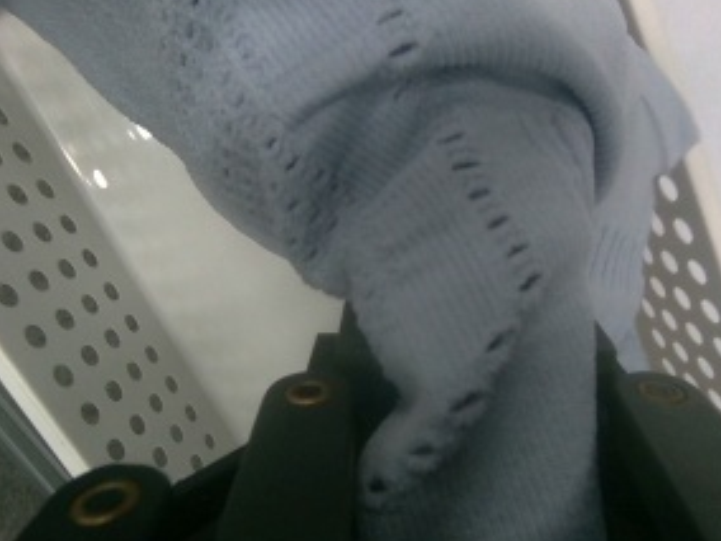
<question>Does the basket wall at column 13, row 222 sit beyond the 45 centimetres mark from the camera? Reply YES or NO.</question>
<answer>NO</answer>
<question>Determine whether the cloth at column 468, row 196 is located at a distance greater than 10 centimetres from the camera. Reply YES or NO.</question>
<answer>NO</answer>
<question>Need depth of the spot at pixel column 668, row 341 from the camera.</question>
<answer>20.8 centimetres</answer>
